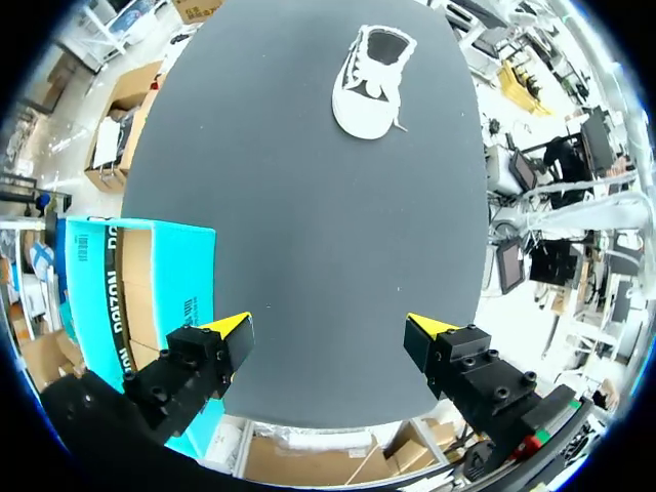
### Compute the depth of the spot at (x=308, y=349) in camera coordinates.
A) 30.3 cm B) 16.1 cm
A

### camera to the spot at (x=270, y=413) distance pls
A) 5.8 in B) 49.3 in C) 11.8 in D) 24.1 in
C

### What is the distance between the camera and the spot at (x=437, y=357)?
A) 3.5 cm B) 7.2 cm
B

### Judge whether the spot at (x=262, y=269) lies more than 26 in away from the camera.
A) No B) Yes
A

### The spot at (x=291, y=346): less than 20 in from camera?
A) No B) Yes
B

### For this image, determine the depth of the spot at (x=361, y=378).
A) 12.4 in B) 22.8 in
A

